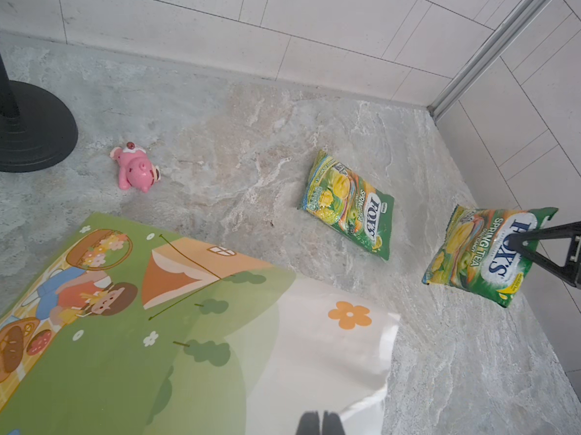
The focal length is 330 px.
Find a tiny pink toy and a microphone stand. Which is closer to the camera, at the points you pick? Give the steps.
Tiny pink toy: at (136, 173), depth ≈ 39.5 cm
Microphone stand: at (8, 124), depth ≈ 35.7 cm
Compare the depths: 35.7 < 39.5
Answer: microphone stand
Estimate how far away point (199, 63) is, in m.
0.556
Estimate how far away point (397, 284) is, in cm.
53.4
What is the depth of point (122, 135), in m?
0.430
